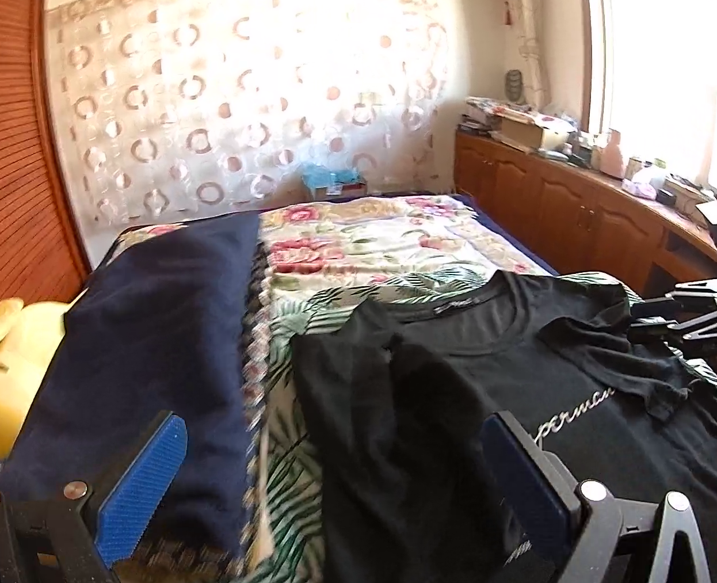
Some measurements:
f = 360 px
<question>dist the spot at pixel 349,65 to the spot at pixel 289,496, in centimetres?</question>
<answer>Approx. 203 centimeters.</answer>
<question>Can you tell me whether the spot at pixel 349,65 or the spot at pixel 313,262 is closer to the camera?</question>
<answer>The spot at pixel 313,262.</answer>
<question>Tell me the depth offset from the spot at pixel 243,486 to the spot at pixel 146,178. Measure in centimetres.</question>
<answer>Approx. 152 centimeters.</answer>
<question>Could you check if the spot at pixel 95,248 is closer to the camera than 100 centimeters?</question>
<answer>No.</answer>
